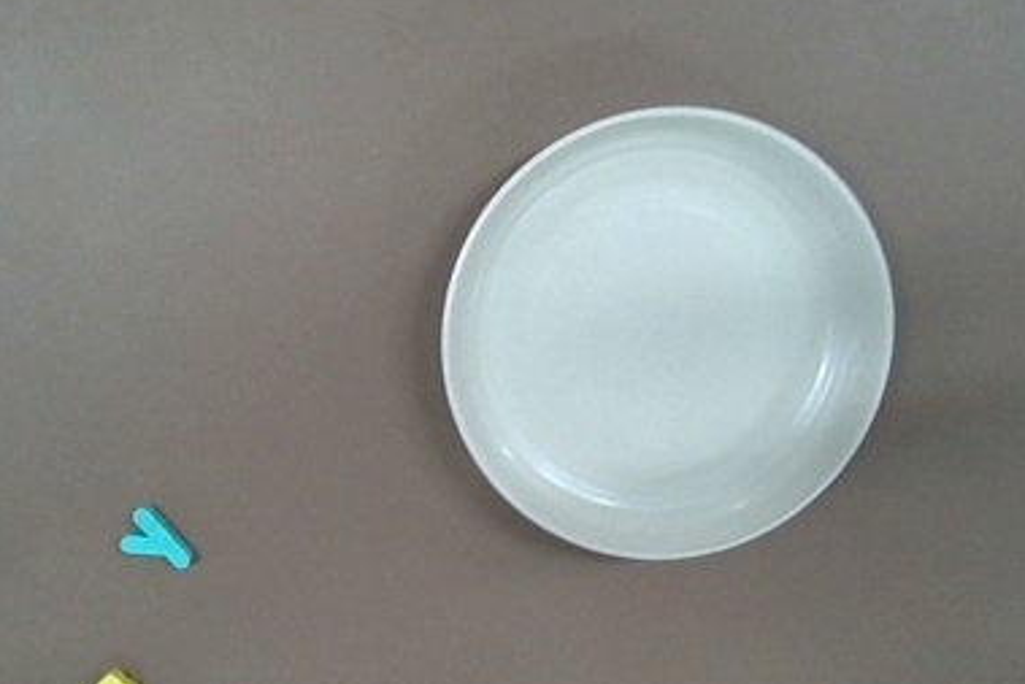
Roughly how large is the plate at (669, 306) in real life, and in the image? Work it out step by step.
Actual size ≈ 19.8 cm
Edges: (668, 109), (668, 558)
Size in the image = 558 − 109 = 449 px
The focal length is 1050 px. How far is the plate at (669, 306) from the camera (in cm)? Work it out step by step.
Depth = focal length × actual size ÷ size in the image = 1050 × 19.8 ÷ 449 = 46.3 cm
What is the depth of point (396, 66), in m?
0.450
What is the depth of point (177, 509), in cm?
49.2
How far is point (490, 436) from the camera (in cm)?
47.1
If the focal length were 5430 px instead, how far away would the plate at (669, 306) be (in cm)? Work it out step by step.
Depth = focal length × actual size ÷ size in the image = 5430 × 19.8 ÷ 449 = 239.5 cm
